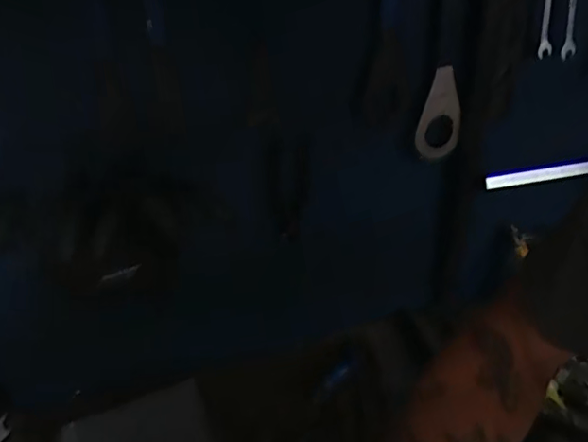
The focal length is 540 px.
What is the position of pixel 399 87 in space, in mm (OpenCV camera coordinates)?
(139, -176, 707)

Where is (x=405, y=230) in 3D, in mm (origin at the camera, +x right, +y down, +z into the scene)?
(164, 14, 794)

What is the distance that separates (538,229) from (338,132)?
0.380 meters

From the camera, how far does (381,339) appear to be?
80.7 cm

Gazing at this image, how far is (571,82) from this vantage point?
29.19 inches

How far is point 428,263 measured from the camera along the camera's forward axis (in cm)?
84.3

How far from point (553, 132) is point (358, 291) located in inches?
14.34

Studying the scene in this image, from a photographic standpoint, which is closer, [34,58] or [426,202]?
[34,58]

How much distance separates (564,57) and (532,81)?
5.4cm

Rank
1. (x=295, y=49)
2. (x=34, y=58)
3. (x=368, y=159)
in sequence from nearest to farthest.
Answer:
(x=34, y=58) < (x=295, y=49) < (x=368, y=159)

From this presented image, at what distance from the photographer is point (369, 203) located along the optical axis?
77.2cm

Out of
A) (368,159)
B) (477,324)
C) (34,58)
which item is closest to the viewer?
(477,324)

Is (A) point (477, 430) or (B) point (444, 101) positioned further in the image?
(B) point (444, 101)

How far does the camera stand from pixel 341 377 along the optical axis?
2.525ft

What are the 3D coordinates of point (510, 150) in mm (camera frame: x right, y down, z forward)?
(305, -99, 758)

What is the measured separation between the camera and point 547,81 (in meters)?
0.732

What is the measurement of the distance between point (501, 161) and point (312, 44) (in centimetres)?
33.6

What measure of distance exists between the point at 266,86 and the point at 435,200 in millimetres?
303

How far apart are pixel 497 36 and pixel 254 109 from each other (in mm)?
325

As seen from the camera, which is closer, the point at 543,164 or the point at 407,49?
the point at 407,49

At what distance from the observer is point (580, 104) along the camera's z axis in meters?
0.759

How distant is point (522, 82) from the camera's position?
0.718 meters

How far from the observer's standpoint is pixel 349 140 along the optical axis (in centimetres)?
72.4
